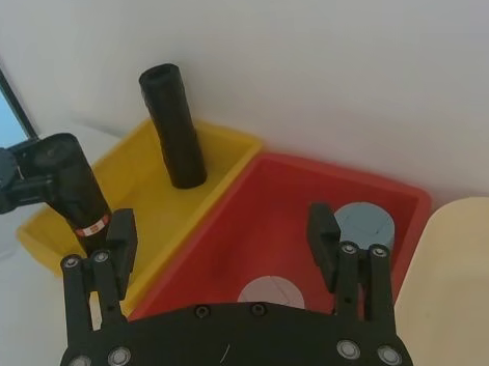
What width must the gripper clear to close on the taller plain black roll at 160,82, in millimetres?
Somewhere near 40 millimetres.

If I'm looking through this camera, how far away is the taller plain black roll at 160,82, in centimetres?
That's 43.3 centimetres.

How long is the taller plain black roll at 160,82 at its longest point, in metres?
It measures roughly 0.157 metres.

